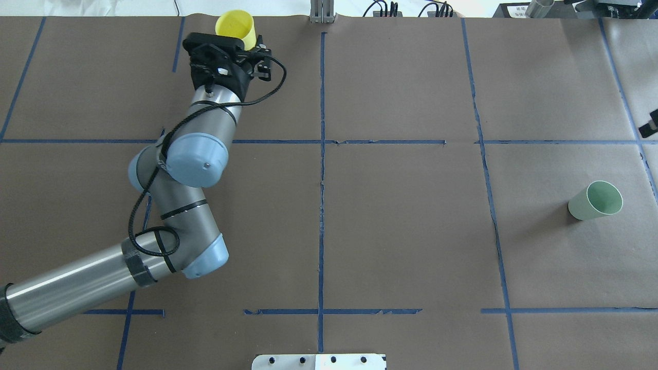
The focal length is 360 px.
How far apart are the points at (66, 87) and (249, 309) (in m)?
0.756
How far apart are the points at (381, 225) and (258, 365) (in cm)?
38.5
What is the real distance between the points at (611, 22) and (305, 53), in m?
0.886
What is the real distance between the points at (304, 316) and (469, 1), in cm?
110.2
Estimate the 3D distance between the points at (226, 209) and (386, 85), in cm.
52.4
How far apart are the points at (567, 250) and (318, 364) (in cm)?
59.7
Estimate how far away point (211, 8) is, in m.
1.189
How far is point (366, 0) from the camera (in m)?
1.195
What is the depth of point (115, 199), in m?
0.839
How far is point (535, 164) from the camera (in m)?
0.881
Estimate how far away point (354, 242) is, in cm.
80.8
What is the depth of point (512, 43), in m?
1.015
